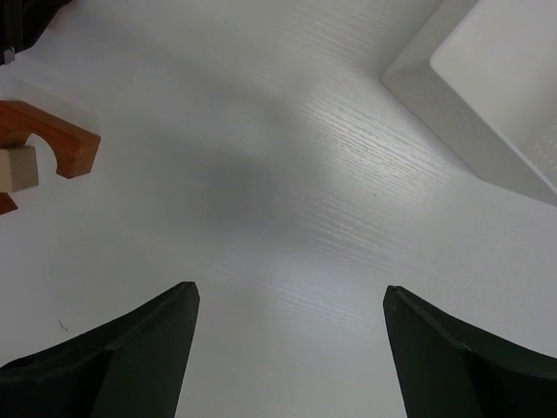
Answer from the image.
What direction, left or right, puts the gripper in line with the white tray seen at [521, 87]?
Going by the photo, right.
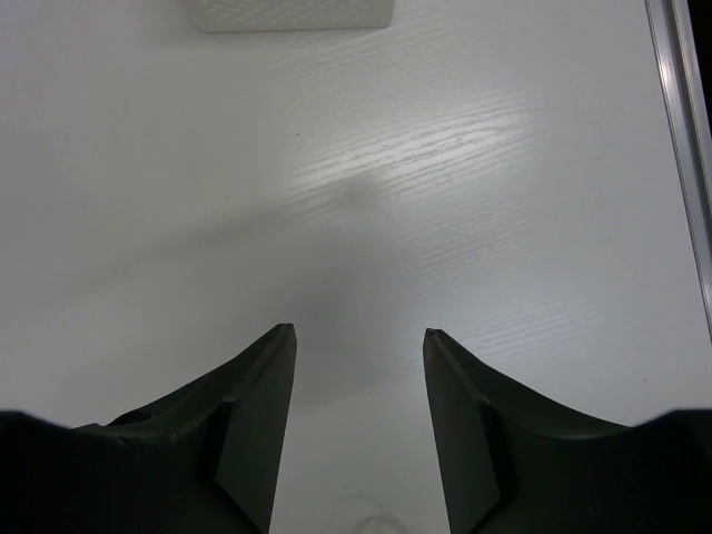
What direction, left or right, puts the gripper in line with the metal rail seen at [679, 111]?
Going by the photo, right.
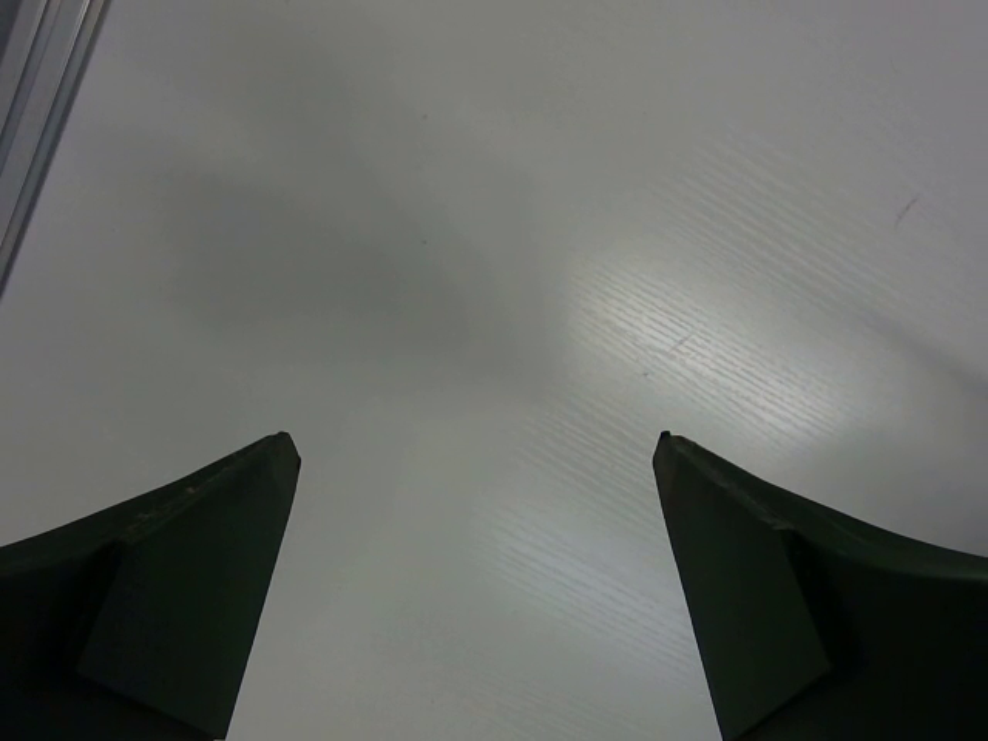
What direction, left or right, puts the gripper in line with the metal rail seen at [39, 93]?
Going by the photo, left.
